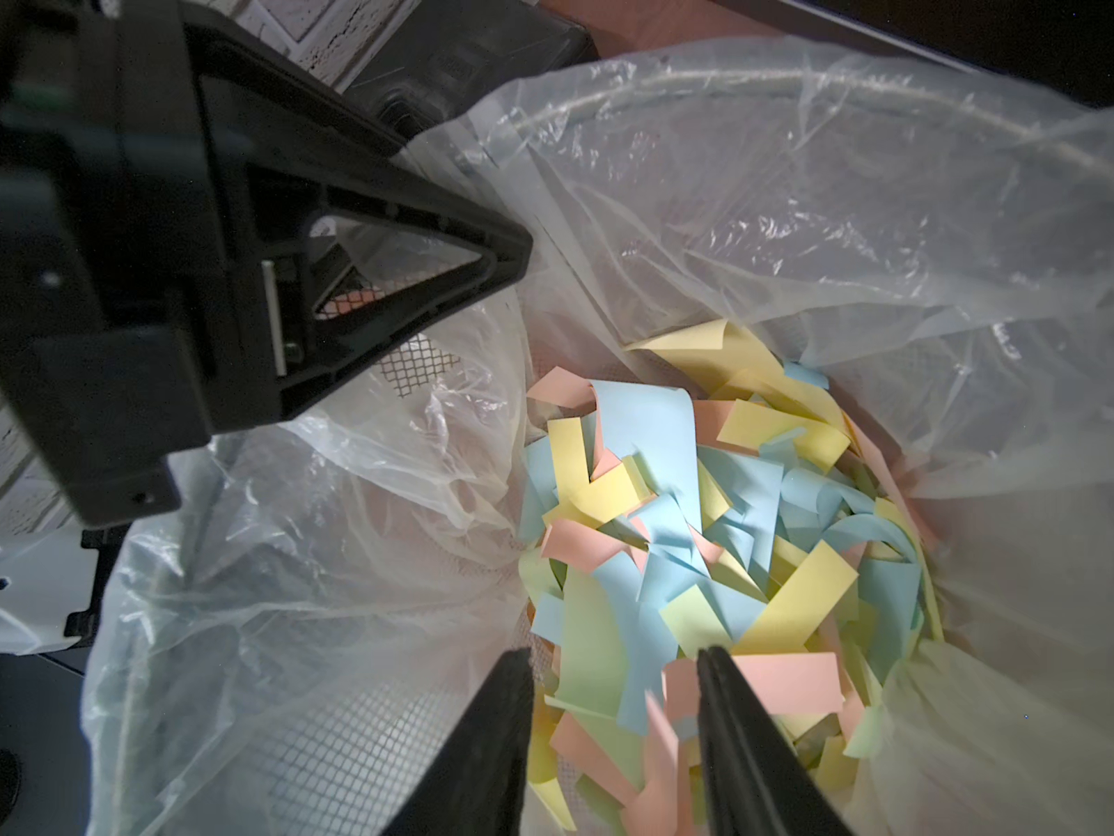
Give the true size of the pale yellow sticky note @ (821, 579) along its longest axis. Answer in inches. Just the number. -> 2
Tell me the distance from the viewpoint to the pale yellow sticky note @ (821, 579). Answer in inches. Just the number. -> 7
